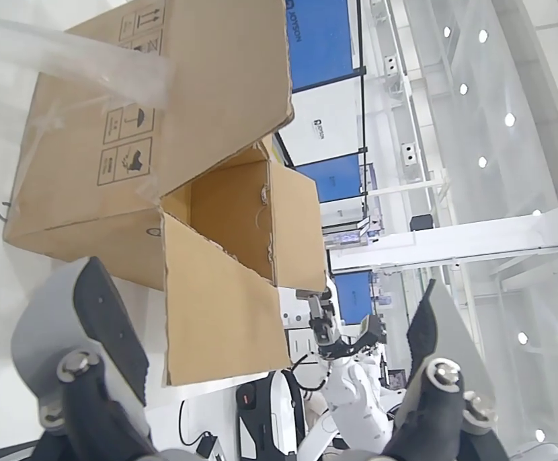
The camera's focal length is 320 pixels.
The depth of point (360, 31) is 111.3 inches.
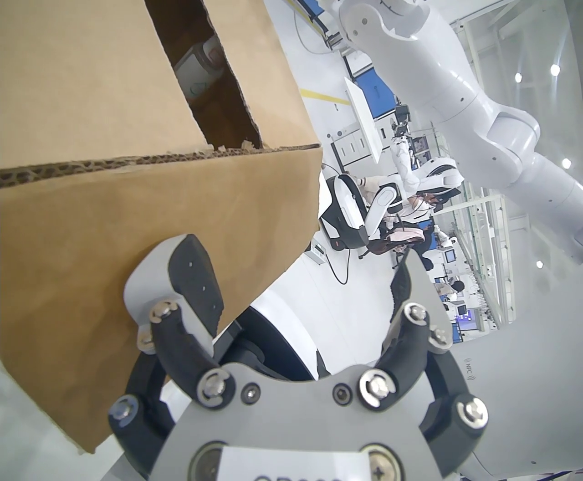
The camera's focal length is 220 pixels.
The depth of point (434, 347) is 3.0 inches.
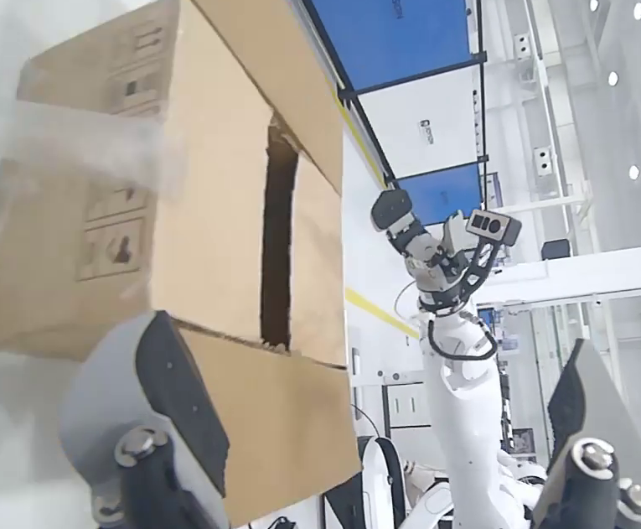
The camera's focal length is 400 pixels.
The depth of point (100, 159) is 9.3 inches.
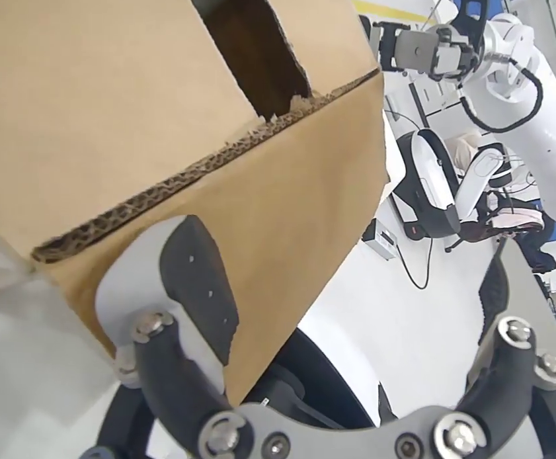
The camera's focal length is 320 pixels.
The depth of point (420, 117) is 104.6 inches.
